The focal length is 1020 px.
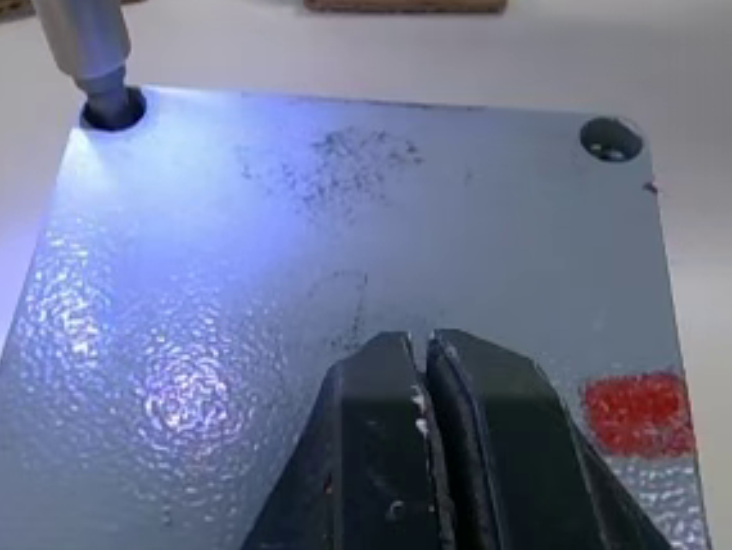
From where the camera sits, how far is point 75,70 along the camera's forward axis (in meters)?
0.138

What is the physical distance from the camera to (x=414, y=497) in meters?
0.073

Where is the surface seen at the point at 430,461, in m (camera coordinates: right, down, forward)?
(0.005, 0.014, 0.079)

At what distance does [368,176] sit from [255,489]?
0.042 meters

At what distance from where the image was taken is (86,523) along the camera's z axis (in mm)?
93

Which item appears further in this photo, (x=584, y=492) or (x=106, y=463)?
(x=106, y=463)

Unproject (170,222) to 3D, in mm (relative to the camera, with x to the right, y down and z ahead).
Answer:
(-22, -6, 115)

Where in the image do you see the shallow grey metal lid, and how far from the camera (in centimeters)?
[270, 363], 10.4 centimeters

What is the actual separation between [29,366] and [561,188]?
6.3 centimetres

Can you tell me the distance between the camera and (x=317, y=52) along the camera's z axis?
0.707 feet

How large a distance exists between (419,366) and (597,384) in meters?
0.018

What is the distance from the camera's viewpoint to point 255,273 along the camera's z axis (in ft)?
0.366

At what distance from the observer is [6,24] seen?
21.7cm

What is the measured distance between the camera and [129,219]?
0.379ft

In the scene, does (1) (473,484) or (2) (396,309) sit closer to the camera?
(1) (473,484)

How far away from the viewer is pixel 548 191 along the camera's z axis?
0.119 metres

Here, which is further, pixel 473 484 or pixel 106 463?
pixel 106 463

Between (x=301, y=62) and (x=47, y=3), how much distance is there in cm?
8.6
